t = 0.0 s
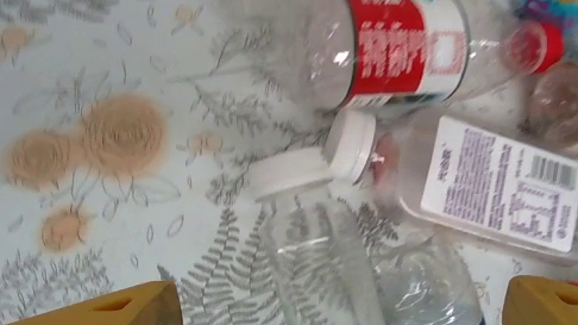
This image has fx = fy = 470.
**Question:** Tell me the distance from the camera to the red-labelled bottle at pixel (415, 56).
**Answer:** The red-labelled bottle at pixel (415, 56) sits 230mm from the camera.

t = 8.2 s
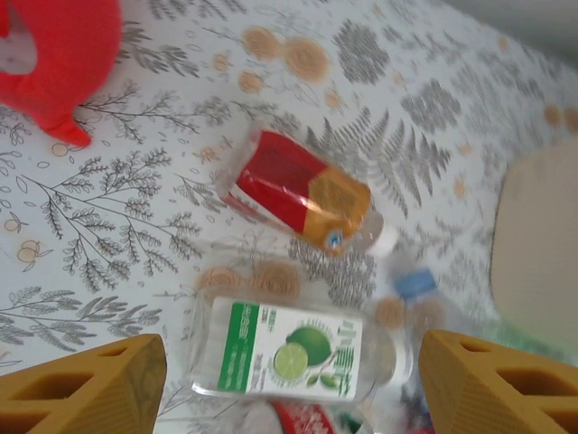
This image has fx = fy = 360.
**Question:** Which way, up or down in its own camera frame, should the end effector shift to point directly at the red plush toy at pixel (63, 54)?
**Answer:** From the wrist cam's viewpoint, getting the tool on the red plush toy at pixel (63, 54) means going up.

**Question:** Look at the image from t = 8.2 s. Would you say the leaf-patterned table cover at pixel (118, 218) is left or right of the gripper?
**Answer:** To grasp the leaf-patterned table cover at pixel (118, 218), the jaws have to slide left.

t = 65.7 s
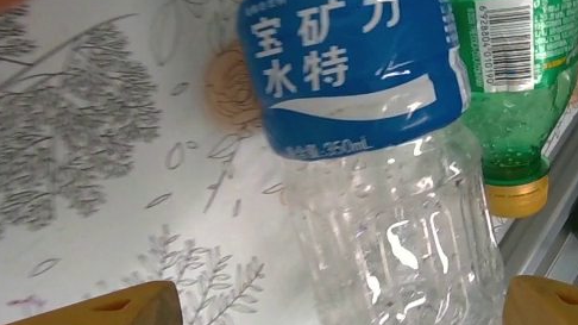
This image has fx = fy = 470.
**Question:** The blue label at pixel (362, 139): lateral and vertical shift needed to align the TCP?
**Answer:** For the TCP to aim directly at the blue label at pixel (362, 139), the required in-plane correction is 5mm right and 18mm up.

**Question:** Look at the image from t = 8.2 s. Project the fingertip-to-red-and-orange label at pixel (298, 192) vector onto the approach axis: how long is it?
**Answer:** The gripper's remaining advance to be level with the red-and-orange label at pixel (298, 192) is 139mm.

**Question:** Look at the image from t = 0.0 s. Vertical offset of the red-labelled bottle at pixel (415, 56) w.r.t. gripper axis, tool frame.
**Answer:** In the wrist camera image, the vertical offset of the red-labelled bottle at pixel (415, 56) from the gripper's pointing line is 5mm up.

